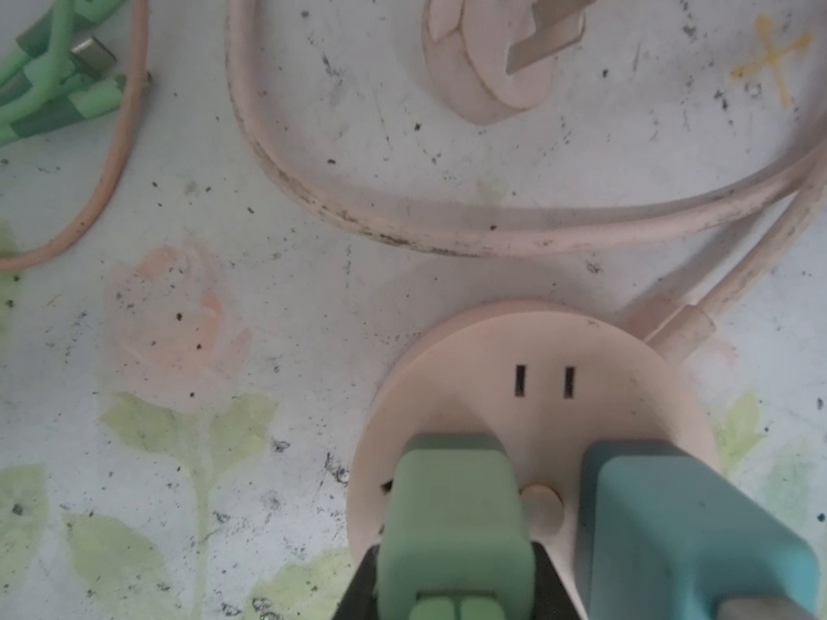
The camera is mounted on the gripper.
[INFO] lateral correction for the plug near [495, 25]: Right.
[INFO] the plug near [495, 25] observed depth: 10.7 centimeters.
